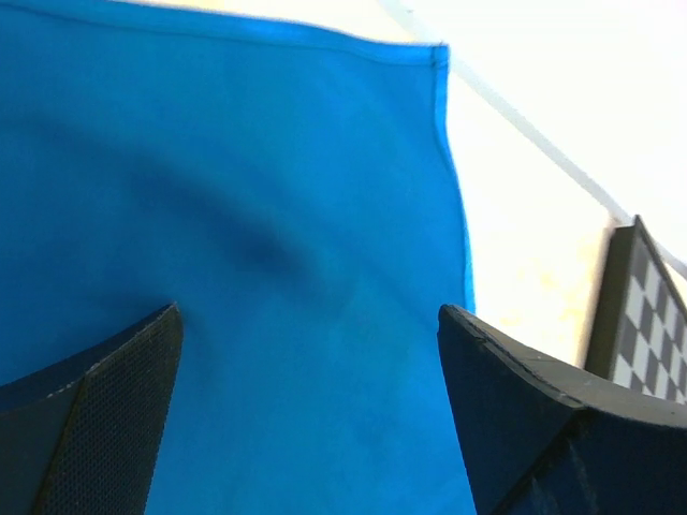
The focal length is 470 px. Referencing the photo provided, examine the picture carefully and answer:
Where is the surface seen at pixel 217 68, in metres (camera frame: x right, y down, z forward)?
(-0.045, -0.067, 0.160)

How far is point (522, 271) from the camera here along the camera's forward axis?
1.032 feet

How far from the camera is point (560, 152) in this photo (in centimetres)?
36.1

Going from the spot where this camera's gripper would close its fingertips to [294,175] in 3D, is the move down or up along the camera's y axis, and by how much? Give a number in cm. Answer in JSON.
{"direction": "up", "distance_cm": 5.1}

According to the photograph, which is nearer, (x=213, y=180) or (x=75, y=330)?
(x=75, y=330)

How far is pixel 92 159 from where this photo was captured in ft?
0.431

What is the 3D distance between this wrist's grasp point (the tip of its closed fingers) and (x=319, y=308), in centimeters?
4.0

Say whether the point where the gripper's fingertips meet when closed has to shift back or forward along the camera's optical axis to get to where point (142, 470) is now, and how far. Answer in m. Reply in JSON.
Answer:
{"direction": "back", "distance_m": 0.036}

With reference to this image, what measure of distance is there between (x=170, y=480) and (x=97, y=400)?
7.5 cm

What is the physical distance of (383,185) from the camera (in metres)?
0.217

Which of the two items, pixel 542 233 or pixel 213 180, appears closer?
pixel 213 180

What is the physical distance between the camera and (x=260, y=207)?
0.169m

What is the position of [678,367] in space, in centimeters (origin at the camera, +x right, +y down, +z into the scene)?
(35.1, 11.6, 50.9)

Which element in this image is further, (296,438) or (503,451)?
(296,438)

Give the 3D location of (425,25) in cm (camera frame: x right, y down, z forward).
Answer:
(4.3, -12.3, 24.8)

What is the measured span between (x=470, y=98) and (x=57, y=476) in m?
0.269

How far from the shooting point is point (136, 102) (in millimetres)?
140

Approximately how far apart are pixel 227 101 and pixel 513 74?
0.204 metres

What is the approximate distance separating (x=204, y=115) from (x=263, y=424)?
11.4 centimetres

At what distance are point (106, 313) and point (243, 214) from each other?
5.7 centimetres

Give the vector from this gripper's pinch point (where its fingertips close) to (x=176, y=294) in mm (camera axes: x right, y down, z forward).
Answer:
(-44, -7, 1)

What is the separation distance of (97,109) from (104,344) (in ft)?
0.235

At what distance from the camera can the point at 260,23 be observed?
17.2 cm

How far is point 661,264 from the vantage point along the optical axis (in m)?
0.460

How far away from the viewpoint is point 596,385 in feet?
0.291

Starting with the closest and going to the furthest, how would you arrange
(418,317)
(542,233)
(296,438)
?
(296,438)
(418,317)
(542,233)

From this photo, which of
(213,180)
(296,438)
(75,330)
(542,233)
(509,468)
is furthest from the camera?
(542,233)
